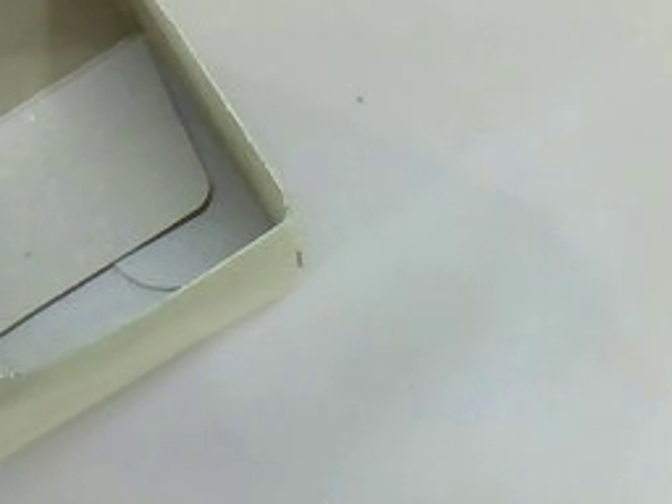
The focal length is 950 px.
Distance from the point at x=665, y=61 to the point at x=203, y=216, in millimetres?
The distance is about 134 millimetres.
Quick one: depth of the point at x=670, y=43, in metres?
Depth: 0.254 metres.
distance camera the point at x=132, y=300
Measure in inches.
The point at x=132, y=300 sits about 9.5 inches away.
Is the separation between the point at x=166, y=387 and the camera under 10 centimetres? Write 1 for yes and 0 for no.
0
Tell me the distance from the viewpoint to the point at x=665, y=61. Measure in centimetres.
Estimated at 25.3 centimetres.
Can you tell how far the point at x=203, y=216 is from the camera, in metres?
Maybe 0.244 metres.
